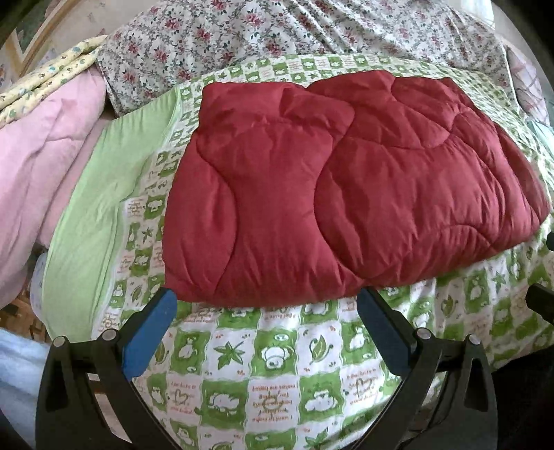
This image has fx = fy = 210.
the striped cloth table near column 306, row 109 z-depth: not in the image
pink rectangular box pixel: no pink rectangular box in view
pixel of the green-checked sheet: column 262, row 360
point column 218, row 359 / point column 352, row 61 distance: 0.710 m
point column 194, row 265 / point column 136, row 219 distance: 0.212 m
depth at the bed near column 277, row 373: 0.146 m
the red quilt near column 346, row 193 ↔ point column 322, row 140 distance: 0.064 m
